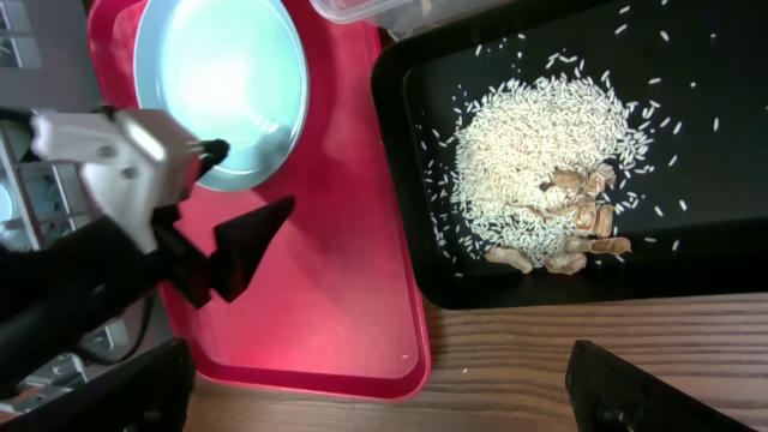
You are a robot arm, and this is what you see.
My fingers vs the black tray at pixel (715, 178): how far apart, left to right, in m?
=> Right: 0.203 meters.
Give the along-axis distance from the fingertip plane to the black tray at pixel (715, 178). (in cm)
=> Roughly 15.2 centimeters.
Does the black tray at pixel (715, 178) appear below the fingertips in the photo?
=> No.
